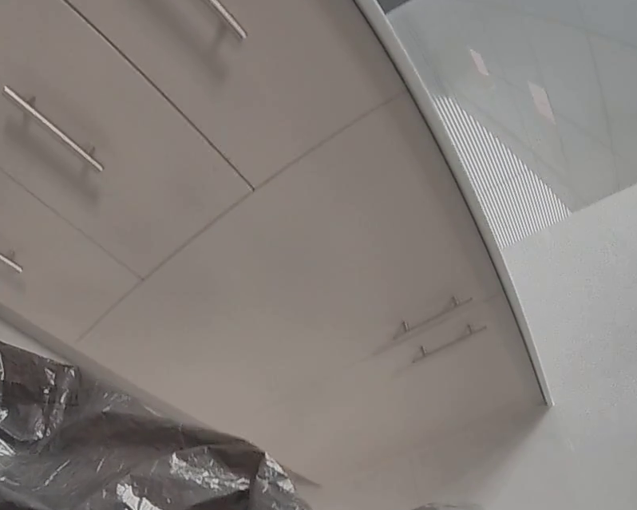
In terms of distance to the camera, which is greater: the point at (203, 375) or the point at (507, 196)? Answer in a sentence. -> I'd go with the point at (507, 196).
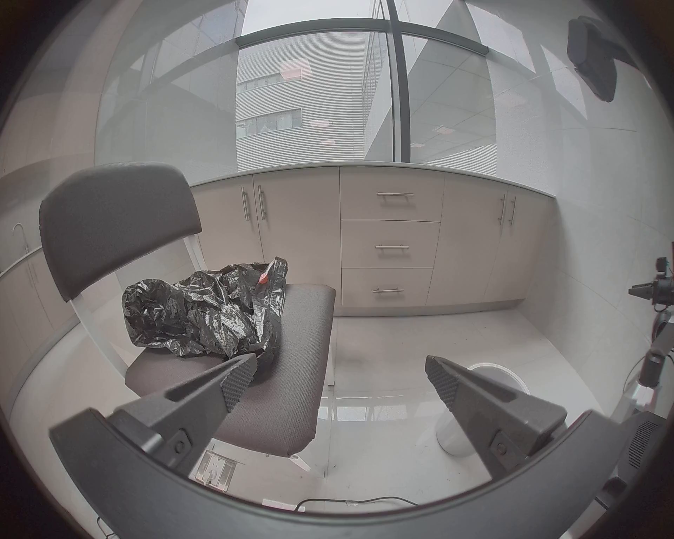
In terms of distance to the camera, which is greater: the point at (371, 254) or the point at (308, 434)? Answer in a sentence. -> I'd go with the point at (371, 254).
